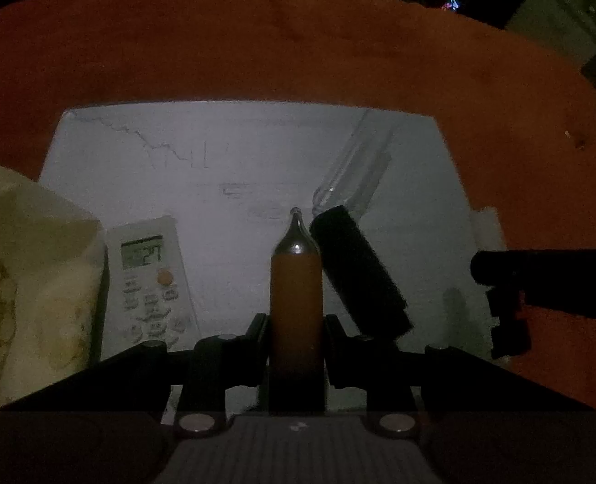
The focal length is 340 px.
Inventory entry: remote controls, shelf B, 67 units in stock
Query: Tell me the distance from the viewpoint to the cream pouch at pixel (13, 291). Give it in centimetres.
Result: around 13.4cm
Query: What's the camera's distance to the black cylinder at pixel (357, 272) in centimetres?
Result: around 20.4cm
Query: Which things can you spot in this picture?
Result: Remote control, orange cylinder, black cylinder, clear tube, cream bag, pale sheet, black gripper
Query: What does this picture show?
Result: It shows a black gripper with an orange, metal-tipped cylinder between its fingers, over a dimly lit pale surface with a few small items on it.
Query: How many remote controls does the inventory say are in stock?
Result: 67 units
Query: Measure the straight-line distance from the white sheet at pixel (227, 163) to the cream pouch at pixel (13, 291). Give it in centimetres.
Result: around 16.8cm
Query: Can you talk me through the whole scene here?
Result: A black gripper reaches in from the bottom, with an orange cylinder with a shiny pointed tip between its fingers. Beyond it, a white remote control, a black cylinder and a clear tube lie on a pale flat surface, with a cream-coloured bag at the left and another black object at the right. The light is dim, and the surface underneath everything is reddish-orange.
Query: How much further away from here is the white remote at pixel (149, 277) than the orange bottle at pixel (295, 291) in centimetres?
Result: around 5.0cm
